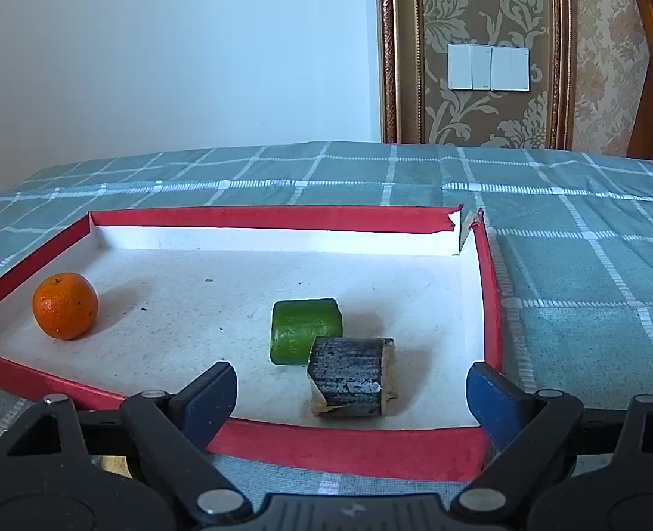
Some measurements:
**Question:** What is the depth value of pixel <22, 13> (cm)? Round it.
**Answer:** roughly 68 centimeters

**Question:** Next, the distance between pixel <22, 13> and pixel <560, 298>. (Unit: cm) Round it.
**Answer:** roughly 107 centimeters

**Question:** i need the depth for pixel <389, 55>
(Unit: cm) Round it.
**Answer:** roughly 72 centimeters

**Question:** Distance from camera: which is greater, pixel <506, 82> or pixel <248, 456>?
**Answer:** pixel <506, 82>

